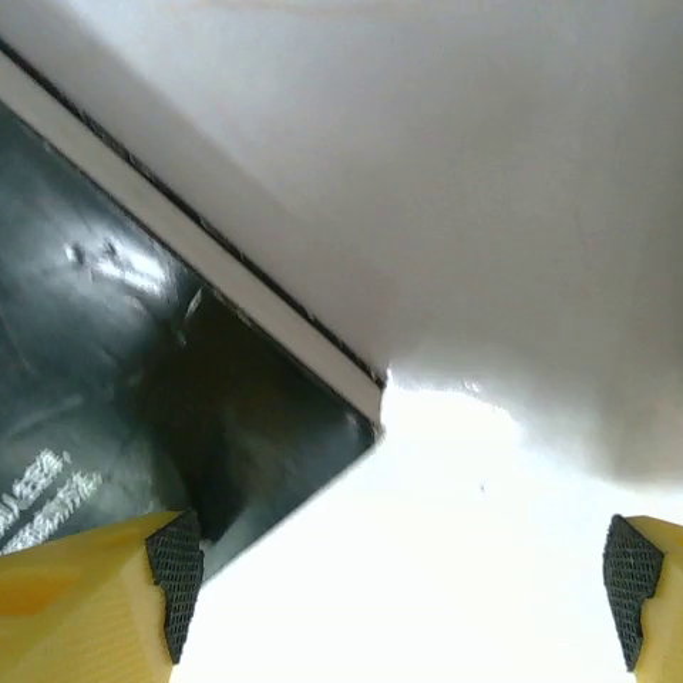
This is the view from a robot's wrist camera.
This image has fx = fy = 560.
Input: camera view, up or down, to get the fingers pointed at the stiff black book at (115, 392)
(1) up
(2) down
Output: 1
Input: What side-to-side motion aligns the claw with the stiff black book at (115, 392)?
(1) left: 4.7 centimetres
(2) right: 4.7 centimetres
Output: 1
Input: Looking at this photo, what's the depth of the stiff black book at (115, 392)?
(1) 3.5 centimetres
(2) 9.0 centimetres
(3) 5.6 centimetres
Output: 2
